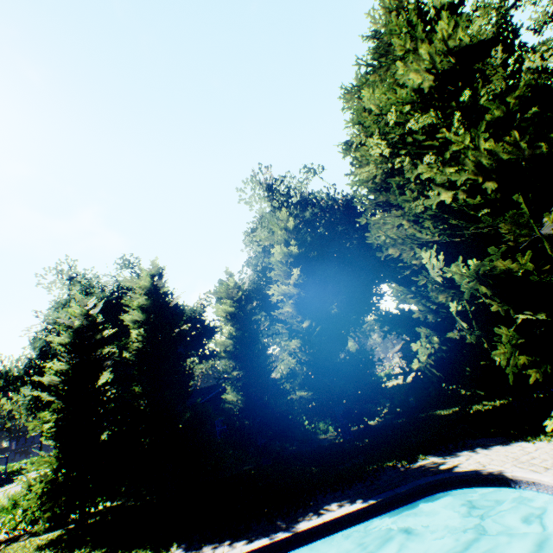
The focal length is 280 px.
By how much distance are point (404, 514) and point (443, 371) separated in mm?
7032

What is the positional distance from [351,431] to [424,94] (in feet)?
64.6

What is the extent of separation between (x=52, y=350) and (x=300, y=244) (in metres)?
27.8

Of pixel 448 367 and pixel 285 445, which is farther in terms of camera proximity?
pixel 285 445

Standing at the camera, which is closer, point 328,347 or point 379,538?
point 379,538

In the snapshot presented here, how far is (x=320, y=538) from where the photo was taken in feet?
26.6

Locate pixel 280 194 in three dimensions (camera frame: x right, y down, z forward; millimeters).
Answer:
(415, -8716, 29516)

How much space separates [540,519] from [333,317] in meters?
11.8

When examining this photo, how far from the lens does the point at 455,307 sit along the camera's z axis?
12797 millimetres

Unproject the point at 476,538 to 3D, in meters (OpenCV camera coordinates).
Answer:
(6.08, 7.97, 8.41)

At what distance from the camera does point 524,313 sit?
10.0 meters

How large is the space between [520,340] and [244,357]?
13674mm

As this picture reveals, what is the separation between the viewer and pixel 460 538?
8492 mm

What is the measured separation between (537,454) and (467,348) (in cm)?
499

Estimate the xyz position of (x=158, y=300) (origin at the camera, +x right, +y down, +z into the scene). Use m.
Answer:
(-7.54, 1.52, 17.67)

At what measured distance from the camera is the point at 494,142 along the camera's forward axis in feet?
40.2

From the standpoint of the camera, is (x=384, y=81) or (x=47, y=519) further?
(x=384, y=81)

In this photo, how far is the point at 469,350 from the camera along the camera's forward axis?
13.3 meters

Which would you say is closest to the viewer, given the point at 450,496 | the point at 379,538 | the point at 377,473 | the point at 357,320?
the point at 379,538

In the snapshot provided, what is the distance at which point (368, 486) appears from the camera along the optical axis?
989 cm

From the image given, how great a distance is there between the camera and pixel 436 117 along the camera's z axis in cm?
1443

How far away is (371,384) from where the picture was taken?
702 inches

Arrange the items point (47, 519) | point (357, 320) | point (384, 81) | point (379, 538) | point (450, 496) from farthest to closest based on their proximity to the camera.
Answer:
point (357, 320) → point (384, 81) → point (47, 519) → point (450, 496) → point (379, 538)
